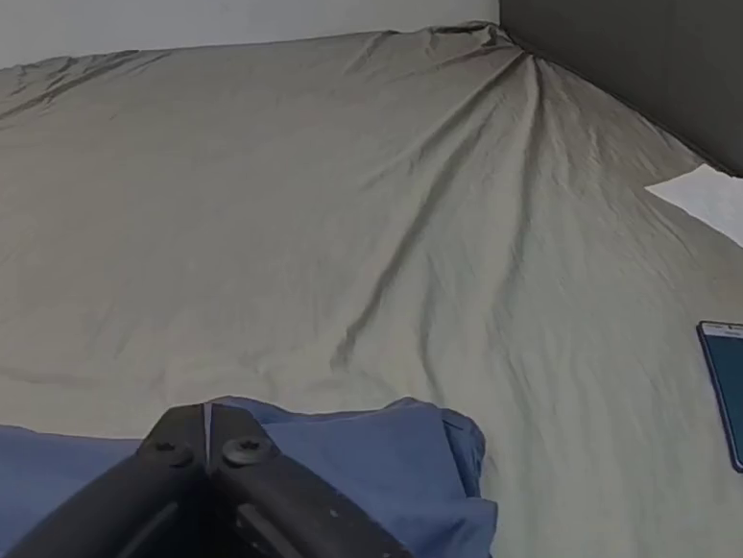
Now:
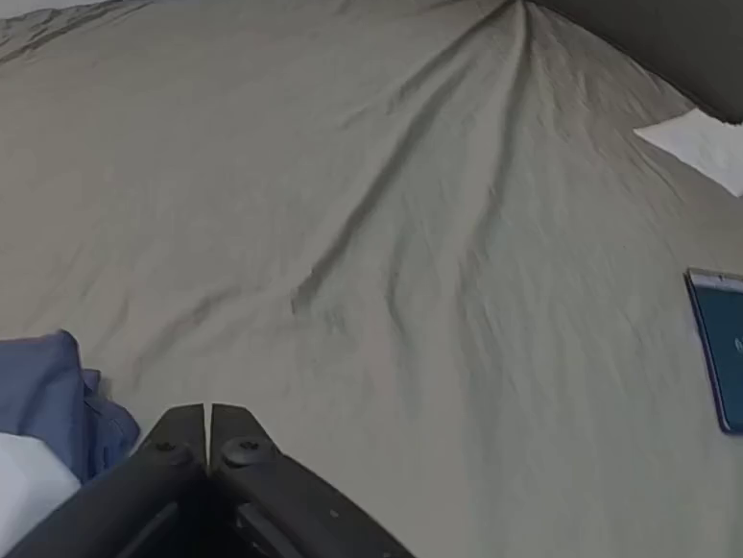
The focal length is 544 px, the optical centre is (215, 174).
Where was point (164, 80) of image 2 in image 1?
[186, 135]
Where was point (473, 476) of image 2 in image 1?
[508, 524]
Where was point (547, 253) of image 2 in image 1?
[568, 309]
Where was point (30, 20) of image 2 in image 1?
[46, 68]
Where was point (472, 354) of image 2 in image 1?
[502, 409]
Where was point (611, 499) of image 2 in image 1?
[635, 540]
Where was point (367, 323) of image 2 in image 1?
[401, 380]
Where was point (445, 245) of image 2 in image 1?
[472, 304]
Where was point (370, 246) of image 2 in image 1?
[399, 305]
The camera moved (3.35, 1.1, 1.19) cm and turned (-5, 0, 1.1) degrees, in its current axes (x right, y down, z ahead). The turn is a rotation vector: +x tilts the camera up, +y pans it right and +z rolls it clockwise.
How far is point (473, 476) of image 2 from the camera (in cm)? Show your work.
Same point in image 1: (508, 524)
Lens distortion: too large to triangulate
Depth ≈ 27.0 cm
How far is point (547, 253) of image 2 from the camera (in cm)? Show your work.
Same point in image 1: (568, 309)
Lens distortion: too large to triangulate
Depth ≈ 41.6 cm
